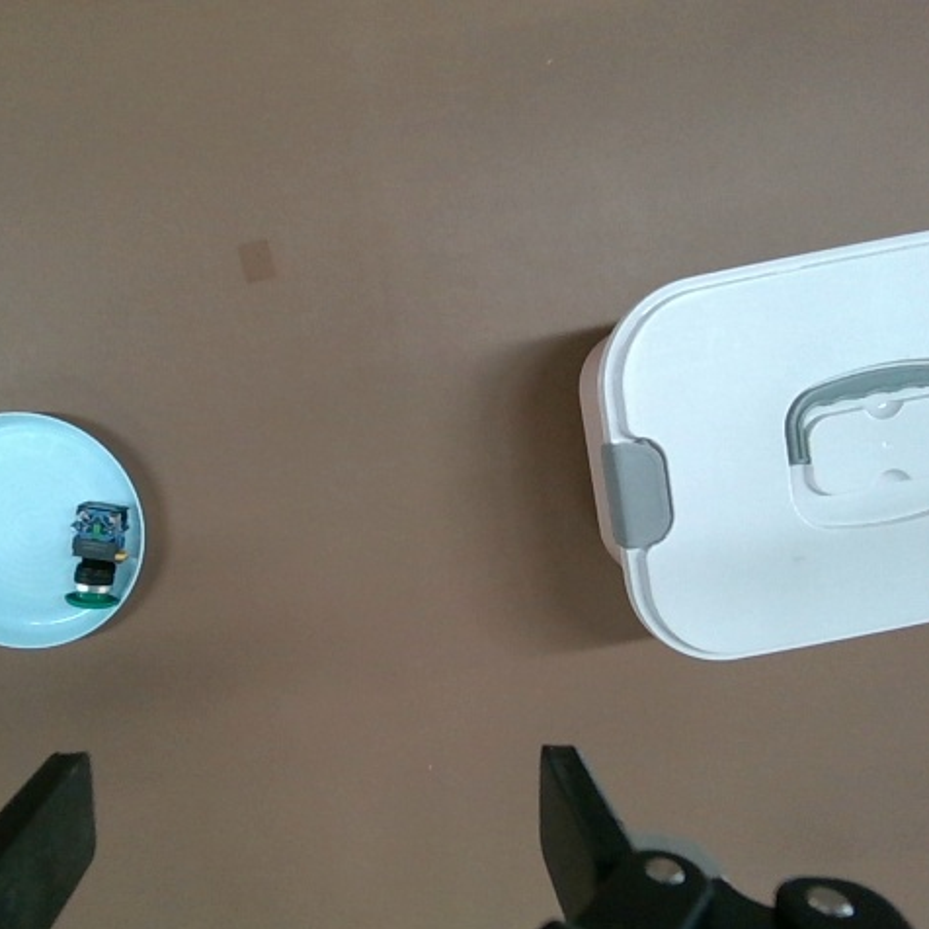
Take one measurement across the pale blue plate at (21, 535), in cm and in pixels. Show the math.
Real size ≈ 18.4 cm
Opposite edges: (21, 412), (21, 646)
Apparent size = 646 - 412 = 234 px
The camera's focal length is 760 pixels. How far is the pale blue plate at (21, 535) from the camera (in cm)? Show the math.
Distance = focal length * real size / apparent size = 760 * 18.4 / 234 = 59.8 cm
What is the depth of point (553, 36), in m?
0.56
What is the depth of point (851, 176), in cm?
58.7
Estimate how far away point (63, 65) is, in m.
0.56
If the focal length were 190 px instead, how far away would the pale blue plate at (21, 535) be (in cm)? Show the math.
Distance = focal length * real size / apparent size = 190 * 18.4 / 234 = 14.9 cm
